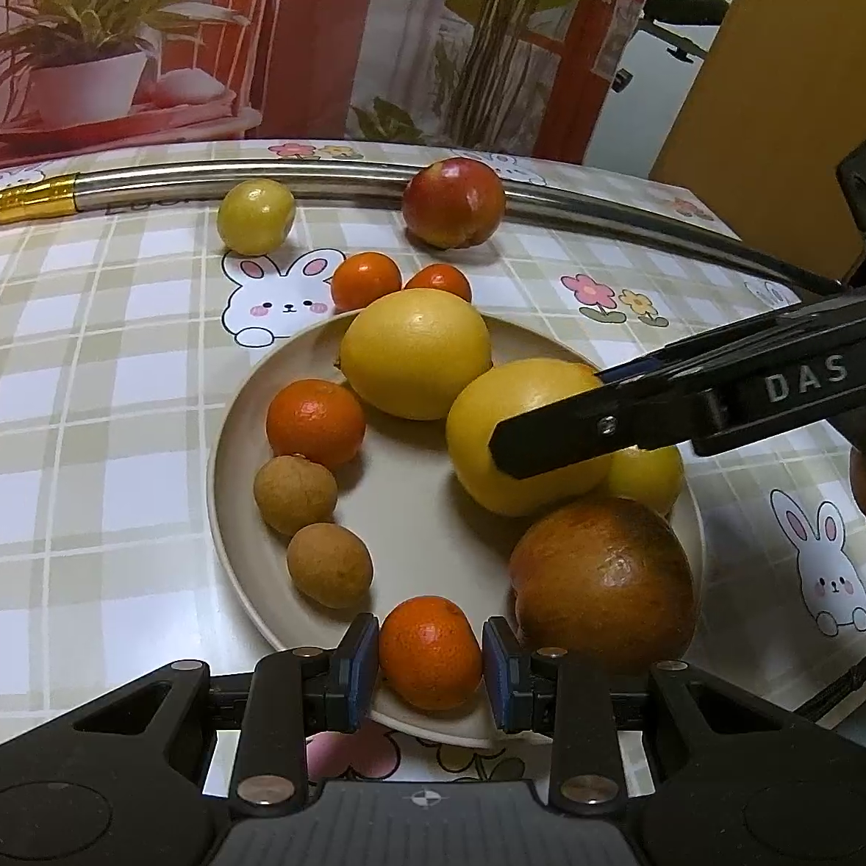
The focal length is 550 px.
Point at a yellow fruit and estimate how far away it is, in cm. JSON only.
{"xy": [415, 346], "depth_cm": 19.4}
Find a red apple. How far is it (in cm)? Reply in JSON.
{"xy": [452, 204], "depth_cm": 29.1}
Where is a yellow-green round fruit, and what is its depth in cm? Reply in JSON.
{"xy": [256, 214], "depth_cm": 25.3}
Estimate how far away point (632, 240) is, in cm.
41.0
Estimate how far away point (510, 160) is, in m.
0.47
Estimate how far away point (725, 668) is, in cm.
20.1
